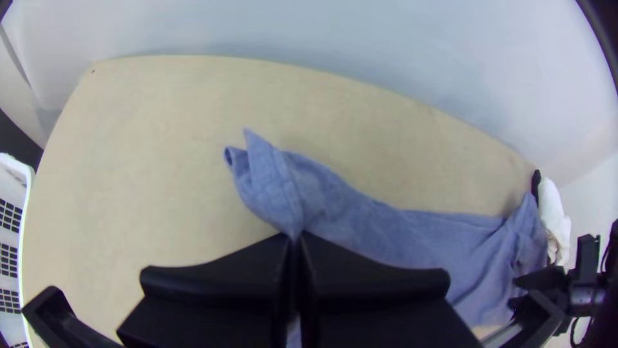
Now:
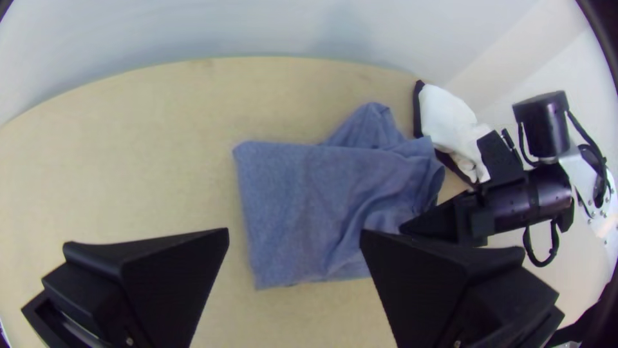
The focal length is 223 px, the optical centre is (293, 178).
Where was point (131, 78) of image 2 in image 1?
[360, 90]
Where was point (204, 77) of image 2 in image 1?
[431, 126]
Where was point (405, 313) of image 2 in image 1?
on the gripper
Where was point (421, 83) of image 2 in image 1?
[538, 174]
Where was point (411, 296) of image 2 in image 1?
on the gripper
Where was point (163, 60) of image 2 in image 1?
[380, 84]
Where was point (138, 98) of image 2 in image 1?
[376, 120]
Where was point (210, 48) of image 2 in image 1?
[423, 94]
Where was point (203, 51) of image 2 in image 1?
[416, 94]
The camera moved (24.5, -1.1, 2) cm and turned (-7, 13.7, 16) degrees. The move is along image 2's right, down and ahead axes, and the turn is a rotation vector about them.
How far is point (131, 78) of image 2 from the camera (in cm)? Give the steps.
In image 1: (360, 90)
Lens distortion: too large to triangulate
Depth ≈ 26.0 cm
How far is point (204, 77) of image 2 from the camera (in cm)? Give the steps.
In image 1: (431, 126)
Lens distortion: too large to triangulate
Depth ≈ 29.8 cm
